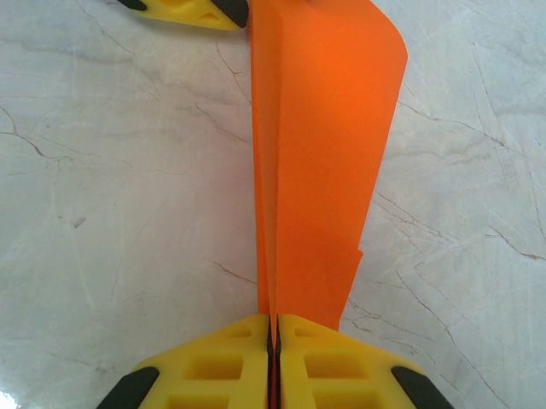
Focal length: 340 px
Question: Does the point at (69, 150) lie farther from the camera than the paper plane at (320, 154)?
Answer: nope

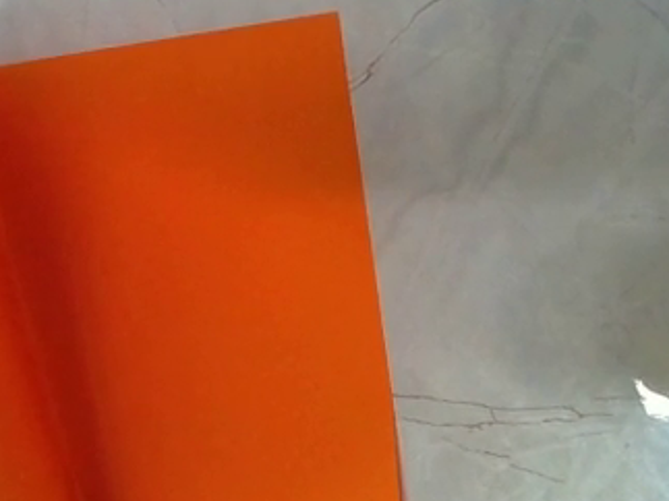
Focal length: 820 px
Question: Does the paper plane at (77, 398) lie farther from the camera than the point at (622, 355)?
Answer: yep

